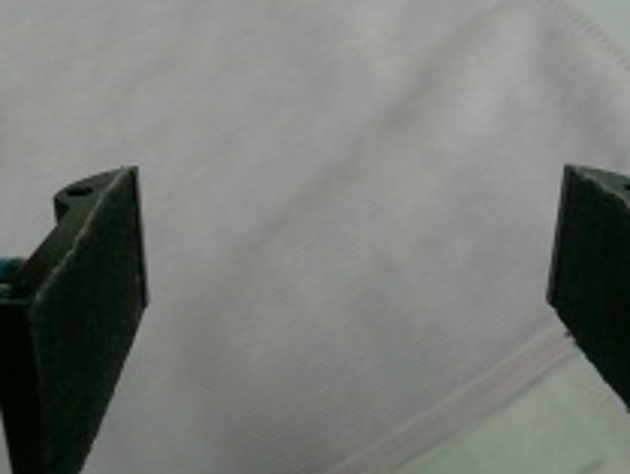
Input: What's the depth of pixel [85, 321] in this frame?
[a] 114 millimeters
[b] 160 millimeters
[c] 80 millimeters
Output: [c] 80 millimeters
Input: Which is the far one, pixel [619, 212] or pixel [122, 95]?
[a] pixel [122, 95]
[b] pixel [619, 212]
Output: [a] pixel [122, 95]
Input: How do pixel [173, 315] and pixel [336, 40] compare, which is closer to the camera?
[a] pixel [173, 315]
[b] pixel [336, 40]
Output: [a] pixel [173, 315]
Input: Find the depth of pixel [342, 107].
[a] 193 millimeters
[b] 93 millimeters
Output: [a] 193 millimeters
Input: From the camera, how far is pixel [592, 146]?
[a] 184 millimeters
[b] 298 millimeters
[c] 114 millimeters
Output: [a] 184 millimeters
